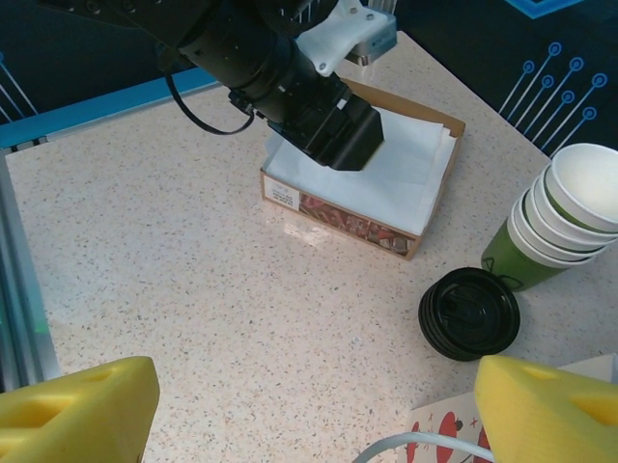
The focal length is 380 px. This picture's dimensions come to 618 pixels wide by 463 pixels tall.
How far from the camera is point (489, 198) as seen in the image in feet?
1.736

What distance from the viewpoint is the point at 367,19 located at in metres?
0.300

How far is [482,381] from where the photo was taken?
3.58 inches

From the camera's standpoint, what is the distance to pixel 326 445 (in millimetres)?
362

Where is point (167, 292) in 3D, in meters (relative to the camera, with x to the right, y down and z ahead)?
(-0.163, 0.066, 0.431)

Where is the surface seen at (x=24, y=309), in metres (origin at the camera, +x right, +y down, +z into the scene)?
(-0.316, 0.082, 0.414)

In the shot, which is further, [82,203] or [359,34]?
[82,203]

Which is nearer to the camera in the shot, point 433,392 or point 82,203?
point 433,392

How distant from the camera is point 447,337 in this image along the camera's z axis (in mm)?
369

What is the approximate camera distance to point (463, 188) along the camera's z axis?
0.536 m

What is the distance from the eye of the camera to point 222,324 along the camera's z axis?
41.6 centimetres

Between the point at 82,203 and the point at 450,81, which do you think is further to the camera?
the point at 450,81

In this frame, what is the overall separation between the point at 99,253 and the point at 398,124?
433mm

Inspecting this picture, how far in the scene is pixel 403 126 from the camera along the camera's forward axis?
0.547 meters

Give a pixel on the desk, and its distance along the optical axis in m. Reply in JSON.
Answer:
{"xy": [174, 290], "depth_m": 0.433}

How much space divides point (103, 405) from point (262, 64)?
236 mm

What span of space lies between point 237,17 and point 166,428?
35.8 cm

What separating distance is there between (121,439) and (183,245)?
403 mm
